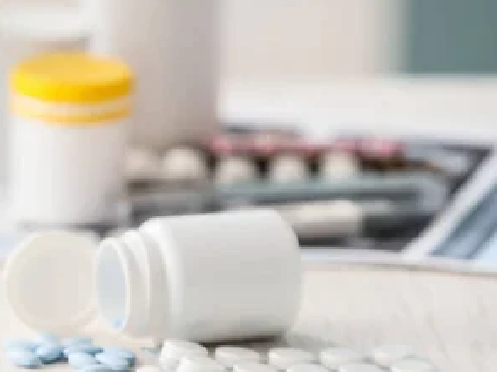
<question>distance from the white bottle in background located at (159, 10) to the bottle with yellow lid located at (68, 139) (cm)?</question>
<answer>11.5</answer>
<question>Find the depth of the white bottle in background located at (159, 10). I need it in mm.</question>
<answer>1189</answer>
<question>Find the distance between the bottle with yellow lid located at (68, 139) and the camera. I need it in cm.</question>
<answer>109.9</answer>
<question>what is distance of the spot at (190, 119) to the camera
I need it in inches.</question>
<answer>47.9</answer>
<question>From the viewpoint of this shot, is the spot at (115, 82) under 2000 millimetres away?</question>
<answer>Yes</answer>
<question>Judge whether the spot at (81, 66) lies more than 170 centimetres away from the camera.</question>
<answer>No</answer>
